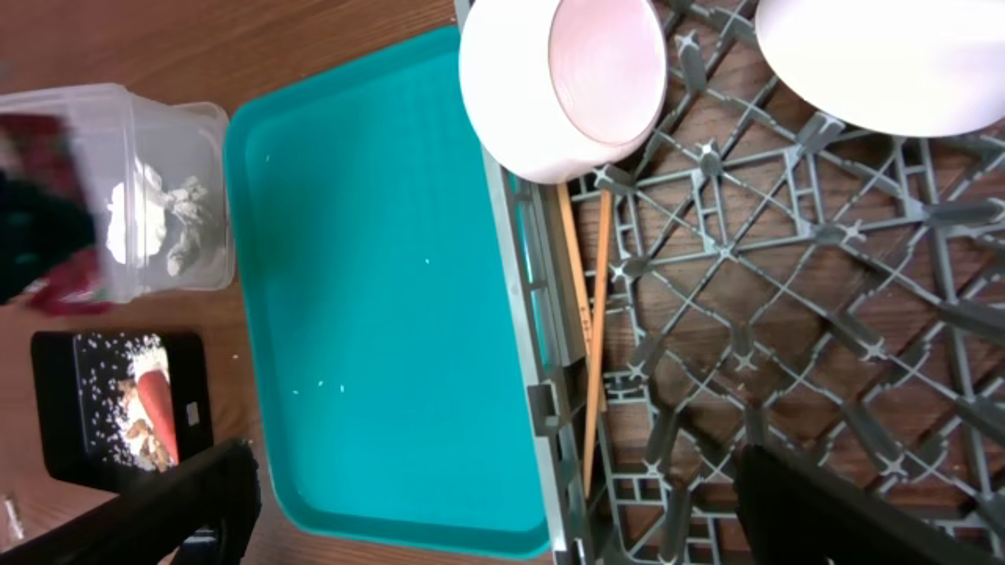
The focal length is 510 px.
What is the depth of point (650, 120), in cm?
26.9
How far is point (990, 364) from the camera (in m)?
0.271
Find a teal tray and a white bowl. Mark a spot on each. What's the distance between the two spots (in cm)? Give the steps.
Teal tray: pixel (402, 462), depth ≈ 44.5 cm
White bowl: pixel (562, 60), depth ≈ 23.6 cm
Difference across the image ≈ 28.5 cm
Depth difference = 44.5 - 23.6 = 20.9 cm
Straight-line distance = sqrt(difference across the image^2 + depth difference^2) = sqrt(28.5^2 + 20.9^2) = 35.3 cm
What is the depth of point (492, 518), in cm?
41.1
